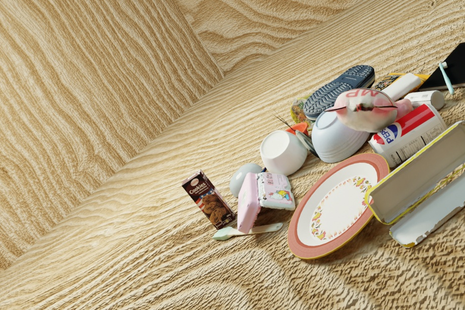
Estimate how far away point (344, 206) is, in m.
0.80
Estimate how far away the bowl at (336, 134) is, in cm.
105.9
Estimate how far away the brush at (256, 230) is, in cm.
98.8
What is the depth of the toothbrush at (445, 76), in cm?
101.7
